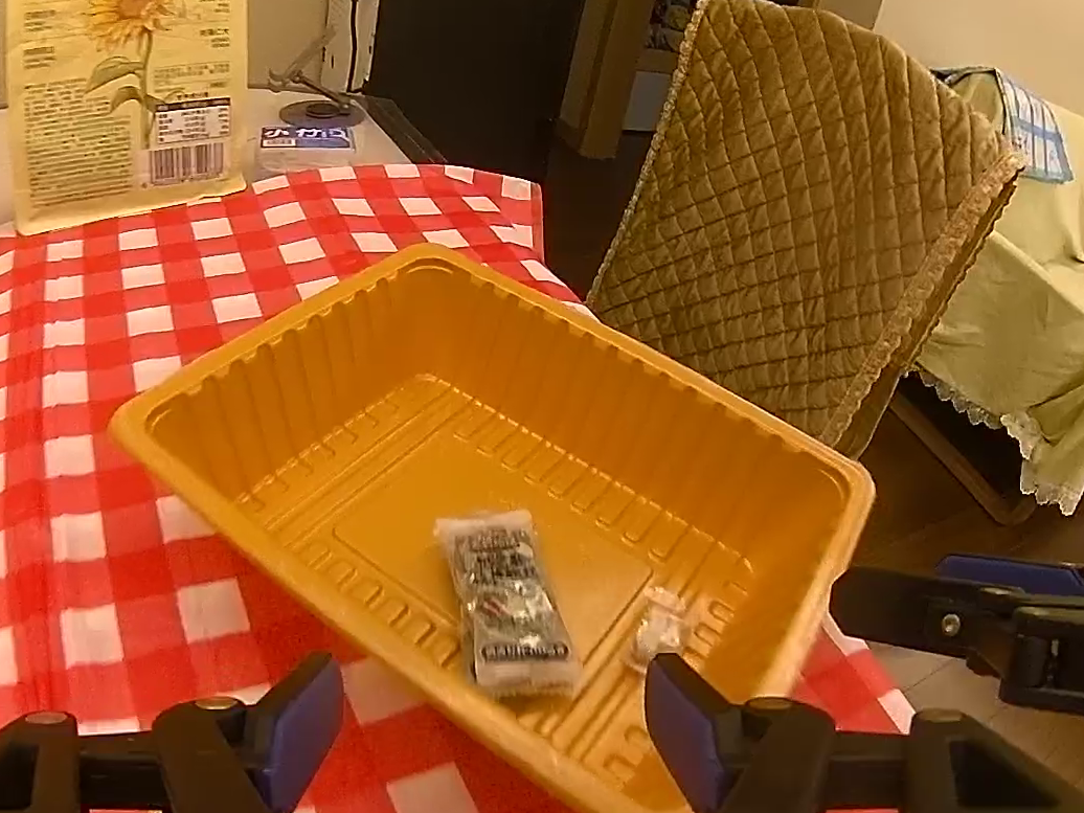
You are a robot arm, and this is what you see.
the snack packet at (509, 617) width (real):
3.9 centimetres
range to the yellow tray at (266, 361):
34.5 centimetres
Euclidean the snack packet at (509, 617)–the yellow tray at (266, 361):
15.9 centimetres
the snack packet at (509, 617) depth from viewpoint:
30.8 centimetres
